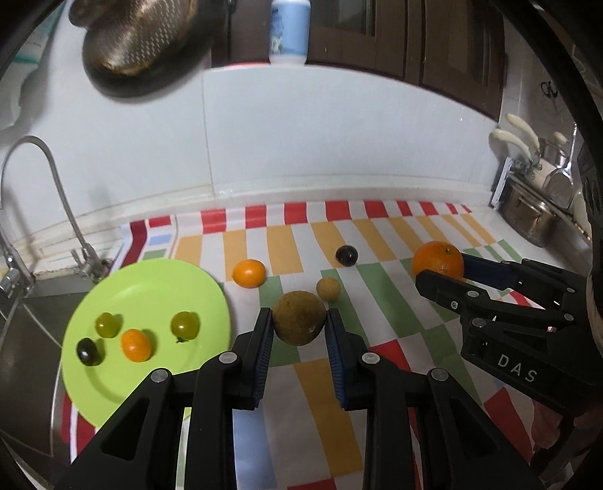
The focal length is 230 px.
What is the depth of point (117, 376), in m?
0.15
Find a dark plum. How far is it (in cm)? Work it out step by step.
Position in the image: (346, 255)
Edge pixels: (337, 249), (356, 261)
Size in pixels = √((356 - 337)² + (261 - 249)²) = 22 px
Physical size ≈ 2.9 cm
Distance = focal length × physical size / size in pixels = 230 × 2.9 / 22 = 30.3 cm
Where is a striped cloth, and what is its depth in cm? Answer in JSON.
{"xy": [381, 286], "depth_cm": 26.9}
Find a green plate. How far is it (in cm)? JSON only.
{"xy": [151, 290], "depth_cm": 24.1}
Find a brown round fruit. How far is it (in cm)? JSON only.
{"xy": [299, 317], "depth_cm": 10.0}
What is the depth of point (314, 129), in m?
0.32
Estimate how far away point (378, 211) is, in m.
0.40
